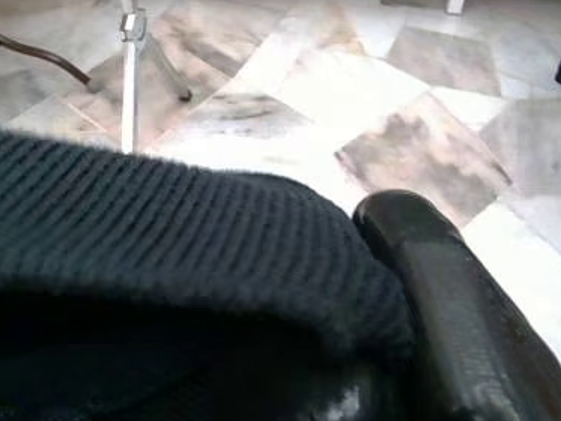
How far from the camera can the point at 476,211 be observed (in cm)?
114.9

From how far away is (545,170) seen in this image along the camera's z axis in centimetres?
123.2

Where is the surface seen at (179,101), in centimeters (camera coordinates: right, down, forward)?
(-22.5, -24.2, 137.1)

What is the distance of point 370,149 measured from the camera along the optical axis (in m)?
1.265

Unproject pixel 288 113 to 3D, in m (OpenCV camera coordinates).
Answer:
(0.016, -0.210, 1.347)

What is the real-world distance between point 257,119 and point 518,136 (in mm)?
551

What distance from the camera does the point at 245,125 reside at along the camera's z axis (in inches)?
51.77

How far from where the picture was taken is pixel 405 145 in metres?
1.279

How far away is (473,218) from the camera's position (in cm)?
113.3

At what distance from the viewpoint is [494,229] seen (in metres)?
1.116

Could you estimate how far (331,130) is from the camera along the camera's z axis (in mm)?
1311

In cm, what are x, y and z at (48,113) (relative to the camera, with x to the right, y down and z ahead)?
(-50.8, -21.2, 133.3)

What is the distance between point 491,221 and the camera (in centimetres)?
113.1
